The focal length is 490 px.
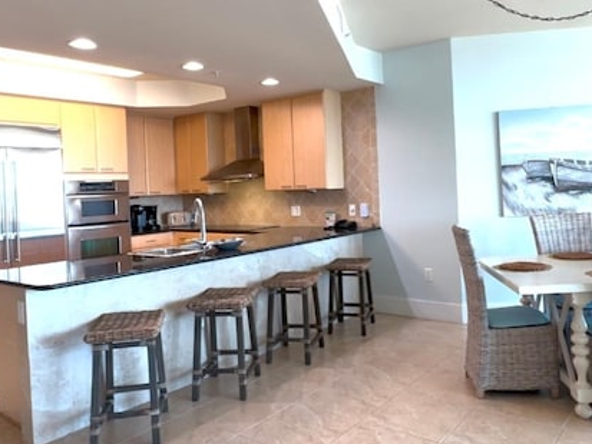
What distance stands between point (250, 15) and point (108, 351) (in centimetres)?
201

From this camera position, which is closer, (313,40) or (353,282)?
(313,40)

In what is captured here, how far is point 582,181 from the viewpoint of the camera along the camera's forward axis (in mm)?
4116

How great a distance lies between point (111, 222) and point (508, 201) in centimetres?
406

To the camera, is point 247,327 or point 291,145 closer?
point 247,327

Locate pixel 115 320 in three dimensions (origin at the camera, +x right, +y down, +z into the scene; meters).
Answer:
(-0.98, 0.53, 2.80)

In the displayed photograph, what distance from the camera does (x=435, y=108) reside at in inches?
179

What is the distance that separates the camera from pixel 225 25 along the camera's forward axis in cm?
296

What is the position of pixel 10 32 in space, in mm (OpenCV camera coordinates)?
(-1666, -1119, 2926)

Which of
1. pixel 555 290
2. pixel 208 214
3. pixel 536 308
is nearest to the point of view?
pixel 555 290

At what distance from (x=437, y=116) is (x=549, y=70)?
105 centimetres

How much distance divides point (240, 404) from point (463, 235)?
1.69 m

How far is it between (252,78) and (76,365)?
8.94 feet

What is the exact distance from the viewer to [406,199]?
15.8 feet

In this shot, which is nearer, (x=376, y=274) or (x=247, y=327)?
(x=247, y=327)

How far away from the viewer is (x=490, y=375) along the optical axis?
292 centimetres

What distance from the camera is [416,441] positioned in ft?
8.23

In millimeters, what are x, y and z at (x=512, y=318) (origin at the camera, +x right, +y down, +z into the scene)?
(1335, 593, 2967)

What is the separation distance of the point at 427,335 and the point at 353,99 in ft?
8.24

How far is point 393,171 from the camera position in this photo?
4.87 meters

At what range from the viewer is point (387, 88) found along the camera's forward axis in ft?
15.8

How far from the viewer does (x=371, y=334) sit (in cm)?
436

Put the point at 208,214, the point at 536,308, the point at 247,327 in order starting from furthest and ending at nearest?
the point at 208,214 → the point at 247,327 → the point at 536,308
